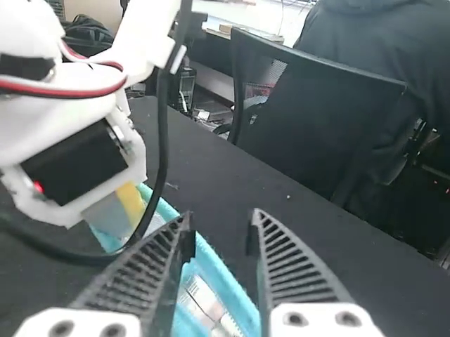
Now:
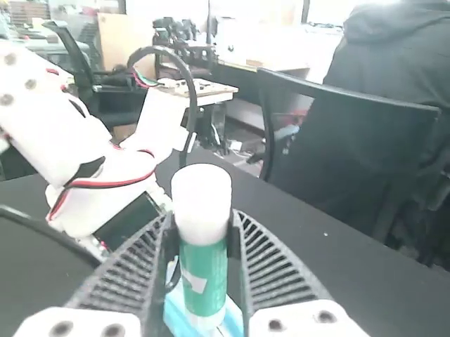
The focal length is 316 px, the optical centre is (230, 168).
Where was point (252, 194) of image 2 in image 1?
[216, 157]
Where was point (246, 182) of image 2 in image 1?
[210, 145]
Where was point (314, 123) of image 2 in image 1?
[284, 92]
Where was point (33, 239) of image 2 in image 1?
out of view
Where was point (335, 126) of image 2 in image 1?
[304, 97]
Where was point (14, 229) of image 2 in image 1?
out of view
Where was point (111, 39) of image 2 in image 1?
out of view
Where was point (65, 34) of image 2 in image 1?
out of view
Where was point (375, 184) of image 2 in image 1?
[337, 158]
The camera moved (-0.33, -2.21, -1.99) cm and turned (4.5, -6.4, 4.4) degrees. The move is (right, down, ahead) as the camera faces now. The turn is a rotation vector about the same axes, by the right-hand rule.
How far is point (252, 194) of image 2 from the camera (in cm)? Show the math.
In image 1: (216, 157)
Lens distortion: small
Without the rotation = (216, 157) rotated by (-4.5, 6.4, -4.4) degrees = (251, 182)
Disparity in y = 182 - 194 = -12 px
Pixels from centre = 182 - 168 = 14 px
Depth = (focal length * move down - pixels from centre * move ahead) / disparity = (316 * (-2.21) - 14 * (-1.99)) / (-12) = (-698.36 - (-27.86)) / (-12) = -670.5 / (-12) = 55.9 cm
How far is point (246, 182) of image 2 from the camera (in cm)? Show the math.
In image 1: (210, 145)
Lens distortion: small
Without the rotation = (210, 145) rotated by (-4.5, 6.4, -4.4) degrees = (245, 170)
Disparity in y = 170 - 182 = -12 px
Pixels from centre = 170 - 168 = 2 px
Depth = (focal length * move down - pixels from centre * move ahead) / disparity = (316 * (-2.21) - 2 * (-1.99)) / (-12) = (-698.36 - (-3.98)) / (-12) = -694.38 / (-12) = 57.9 cm
